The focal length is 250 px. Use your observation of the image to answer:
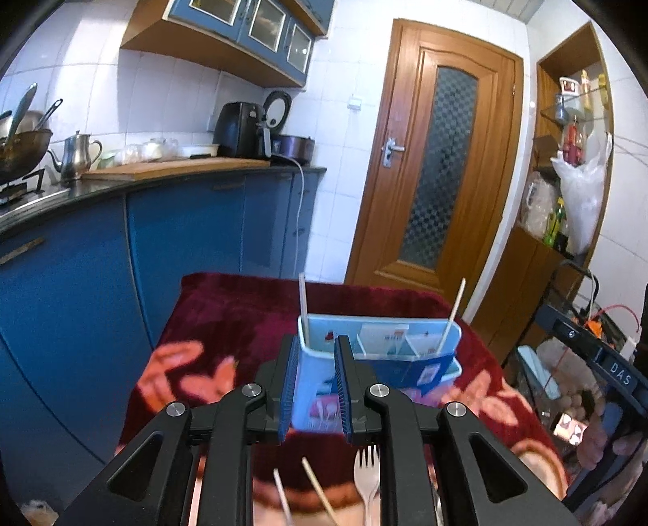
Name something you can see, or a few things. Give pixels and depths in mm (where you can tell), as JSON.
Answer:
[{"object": "light blue divided holder", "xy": [389, 356]}, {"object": "fork", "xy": [367, 474], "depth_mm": 177}, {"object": "red flowered cloth", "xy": [243, 324], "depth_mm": 368}, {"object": "wooden door", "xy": [438, 170], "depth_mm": 1271}]

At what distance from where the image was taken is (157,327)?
57.5cm

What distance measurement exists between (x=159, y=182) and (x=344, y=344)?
1.889 feet

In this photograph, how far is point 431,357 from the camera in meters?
0.202

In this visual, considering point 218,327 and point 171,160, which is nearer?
point 218,327

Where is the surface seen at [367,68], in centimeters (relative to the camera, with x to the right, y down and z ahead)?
(26.7, -118.7, 117.3)

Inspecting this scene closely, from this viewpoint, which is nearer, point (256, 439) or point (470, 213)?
point (256, 439)

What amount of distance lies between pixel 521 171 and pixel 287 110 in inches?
58.46

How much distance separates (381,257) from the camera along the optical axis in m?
1.550

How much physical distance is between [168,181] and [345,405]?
2.031ft

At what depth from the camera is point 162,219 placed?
0.519 meters

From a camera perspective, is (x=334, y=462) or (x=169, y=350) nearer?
(x=334, y=462)

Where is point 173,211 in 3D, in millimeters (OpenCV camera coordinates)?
(-380, -136, 548)

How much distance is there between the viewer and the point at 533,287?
0.799m

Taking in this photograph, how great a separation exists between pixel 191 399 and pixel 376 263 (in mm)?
1429

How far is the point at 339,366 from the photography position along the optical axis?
0.096m

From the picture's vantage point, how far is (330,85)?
1279 mm

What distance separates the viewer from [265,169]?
868mm
